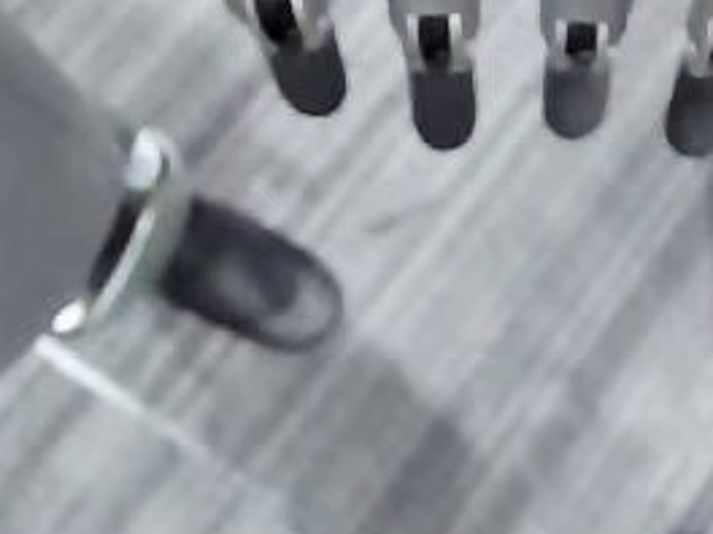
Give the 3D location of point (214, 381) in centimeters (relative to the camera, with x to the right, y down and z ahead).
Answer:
(-8.7, 7.3, 53.0)

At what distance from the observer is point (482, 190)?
1.849ft

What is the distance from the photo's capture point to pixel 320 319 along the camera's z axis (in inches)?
21.12

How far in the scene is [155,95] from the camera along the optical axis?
0.558 m

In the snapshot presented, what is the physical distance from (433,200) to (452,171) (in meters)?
0.025

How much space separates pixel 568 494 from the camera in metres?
0.535

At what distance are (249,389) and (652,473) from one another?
0.928 ft

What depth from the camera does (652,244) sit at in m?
0.567

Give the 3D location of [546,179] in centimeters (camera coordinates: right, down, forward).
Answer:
(13.5, -6.3, 56.8)

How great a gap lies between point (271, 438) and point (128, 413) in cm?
8.6

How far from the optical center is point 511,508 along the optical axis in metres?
0.530

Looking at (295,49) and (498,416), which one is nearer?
(295,49)

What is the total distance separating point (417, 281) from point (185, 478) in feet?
0.632

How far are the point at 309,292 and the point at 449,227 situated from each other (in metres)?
0.105

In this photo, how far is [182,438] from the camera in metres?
0.523

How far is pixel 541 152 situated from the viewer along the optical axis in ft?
1.873

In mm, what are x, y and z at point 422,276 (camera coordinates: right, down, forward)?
(46, 6, 551)

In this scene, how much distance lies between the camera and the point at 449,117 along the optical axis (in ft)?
0.544

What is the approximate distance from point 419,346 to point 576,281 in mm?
121
